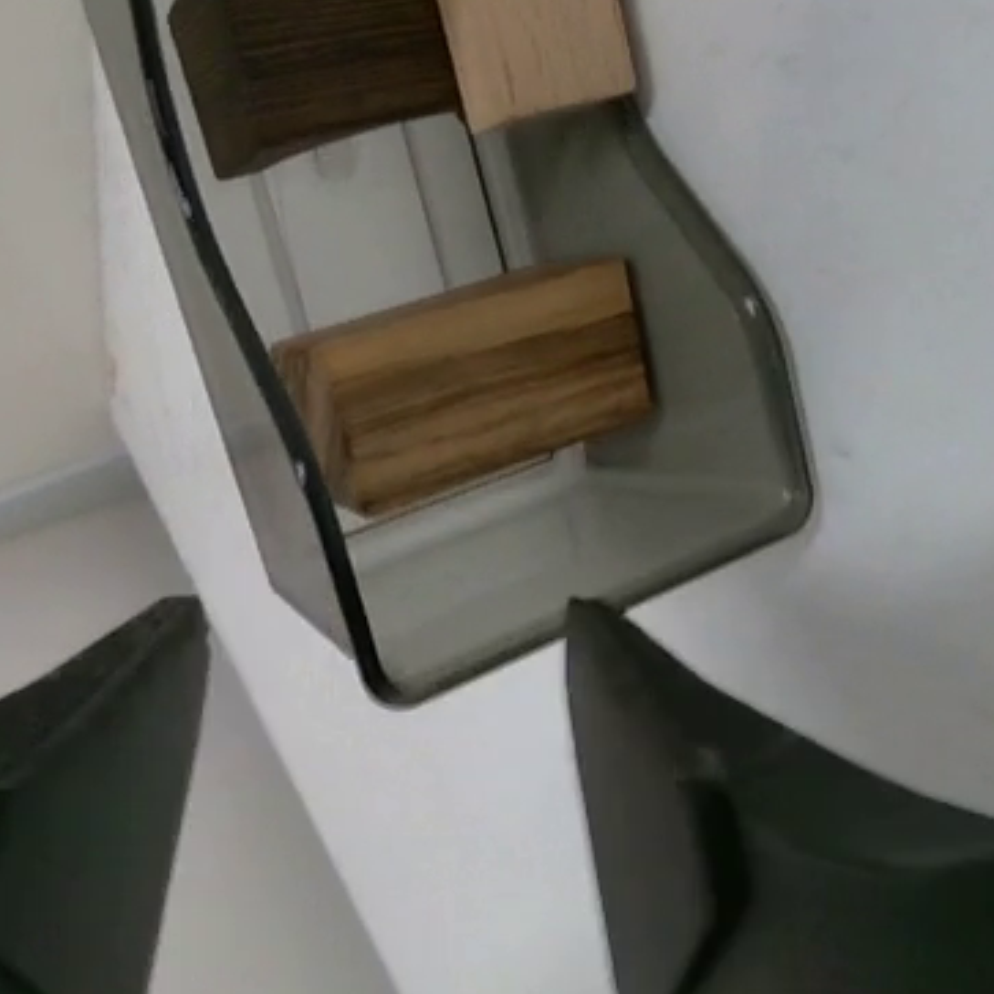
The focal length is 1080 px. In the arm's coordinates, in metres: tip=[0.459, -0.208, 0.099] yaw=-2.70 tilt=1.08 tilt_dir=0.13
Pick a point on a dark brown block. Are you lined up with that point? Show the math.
Dark brown block: at (310, 45)
Going straight down, the gripper lands at: (740, 478)
Offset right in the image ≈ -0.058 m
Offset up in the image ≈ 0.062 m
Image right, in the arm's axes = (cos(yaw), sin(yaw)) = (cos(-2.70), sin(-2.70)) = (-0.904, -0.427)
Image up, in the arm's axes = (-sin(yaw), cos(yaw)) = (0.427, -0.904)
Move = offset right × image right + offset up × image up = -0.058 × (-0.904, -0.427) + 0.062 × (0.427, -0.904) = (0.079, -0.031) m
Goal = tip + move = (0.459, -0.208) + (0.079, -0.031) = (0.538, -0.239) m
Length of the move = √(0.079² + (-0.031)²) = 0.085 m
Lined up (within 0.02 m)? 0.085 ≥ 0.02, so no
